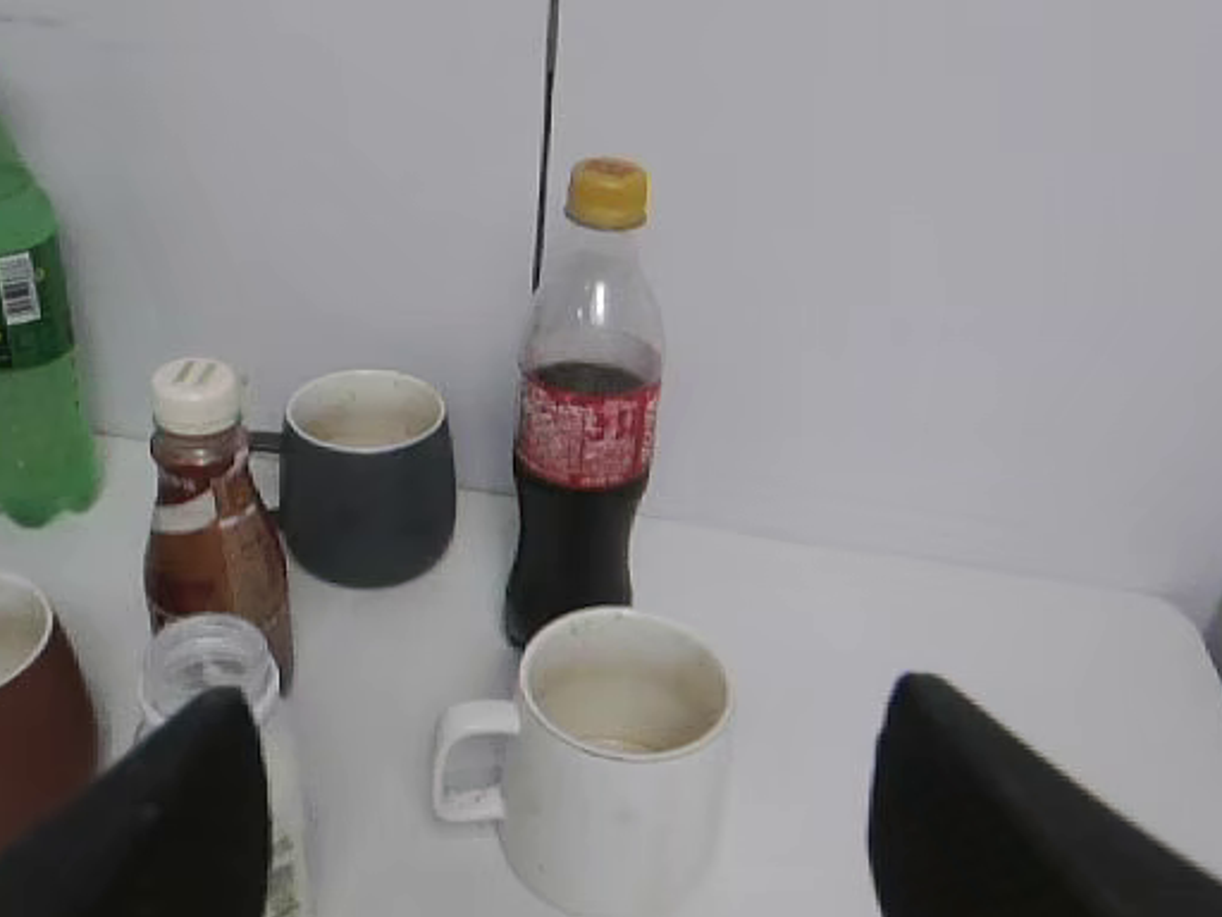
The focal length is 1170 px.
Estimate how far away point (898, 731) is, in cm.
11.4
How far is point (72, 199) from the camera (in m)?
0.60
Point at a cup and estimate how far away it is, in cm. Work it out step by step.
Pixel: (602, 805)
Endpoints: (562, 908), (601, 610)
Size in the image = √((601 − 562)² + (908 − 610)²) = 301 px
Actual size ≈ 11.2 cm
Distance = focal length × actual size / size in the image = 1170 × 11.2 / 301 = 43.5 cm
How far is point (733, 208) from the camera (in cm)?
55.6
